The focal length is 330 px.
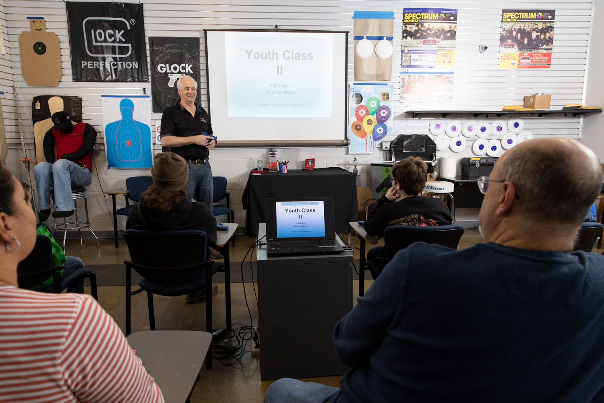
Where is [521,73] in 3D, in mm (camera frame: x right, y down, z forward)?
(3173, -1856, 4723)

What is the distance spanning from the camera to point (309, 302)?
168 centimetres

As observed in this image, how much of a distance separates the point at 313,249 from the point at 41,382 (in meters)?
1.28

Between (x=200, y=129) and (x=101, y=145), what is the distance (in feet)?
6.26

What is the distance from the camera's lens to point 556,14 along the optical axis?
15.2 feet

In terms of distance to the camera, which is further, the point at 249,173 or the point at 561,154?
the point at 249,173

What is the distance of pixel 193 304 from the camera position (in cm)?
264

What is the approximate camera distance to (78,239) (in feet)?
14.9

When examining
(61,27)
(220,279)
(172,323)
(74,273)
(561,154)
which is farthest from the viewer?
(61,27)

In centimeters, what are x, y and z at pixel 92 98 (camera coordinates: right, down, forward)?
(-281, -139, 439)

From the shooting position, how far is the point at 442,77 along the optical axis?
4668mm

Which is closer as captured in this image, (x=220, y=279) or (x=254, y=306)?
(x=254, y=306)

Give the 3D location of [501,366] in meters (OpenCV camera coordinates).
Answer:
(0.35, 0.29, 0.58)

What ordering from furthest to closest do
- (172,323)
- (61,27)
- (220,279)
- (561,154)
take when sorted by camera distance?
(61,27) → (220,279) → (172,323) → (561,154)

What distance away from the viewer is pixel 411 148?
4.74 meters

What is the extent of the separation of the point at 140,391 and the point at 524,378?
2.30ft

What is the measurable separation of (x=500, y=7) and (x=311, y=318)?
5176 millimetres

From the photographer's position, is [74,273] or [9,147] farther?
[9,147]

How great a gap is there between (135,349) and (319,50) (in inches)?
172

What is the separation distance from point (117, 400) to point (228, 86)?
442cm

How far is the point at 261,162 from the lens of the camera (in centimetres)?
457

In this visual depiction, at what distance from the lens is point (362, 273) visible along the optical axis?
2.29 metres

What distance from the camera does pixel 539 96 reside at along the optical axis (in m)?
4.59
